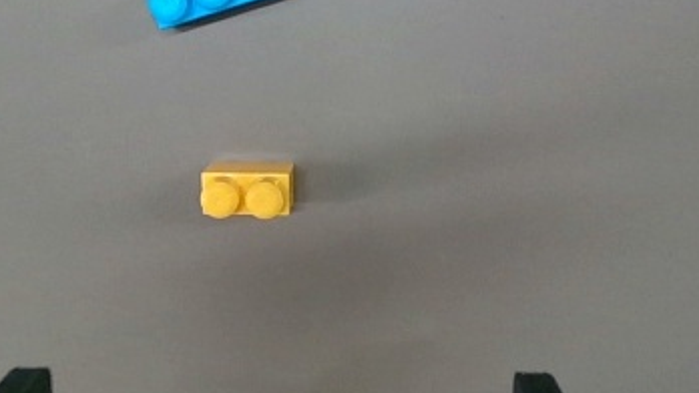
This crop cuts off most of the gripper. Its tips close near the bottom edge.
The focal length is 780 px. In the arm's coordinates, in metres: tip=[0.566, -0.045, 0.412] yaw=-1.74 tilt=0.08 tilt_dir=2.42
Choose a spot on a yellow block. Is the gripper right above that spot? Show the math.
Yellow block: at (234, 187)
Going straight down, the gripper lands at: (345, 90)
Gap right in the image ≈ -0.078 m
Gap up in the image ≈ -0.060 m
Image right, in the arm's axes = (cos(yaw), sin(yaw)) = (cos(-1.74), sin(-1.74)) = (-0.168, -0.986)
Image up, in the arm's axes = (-sin(yaw), cos(yaw)) = (0.986, -0.168)
Move = gap right × image right + gap up × image up = -0.078 × (-0.168, -0.986) + (-0.060) × (0.986, -0.168) = (-0.046, 0.087) m
New position = tip + move = (0.566, -0.045) + (-0.046, 0.087) = (0.520, 0.042) m
Distance to move = √((-0.046)² + 0.087²) = 0.098 m
Lined up (within 0.02 m)? 0.098 ≥ 0.02, so no
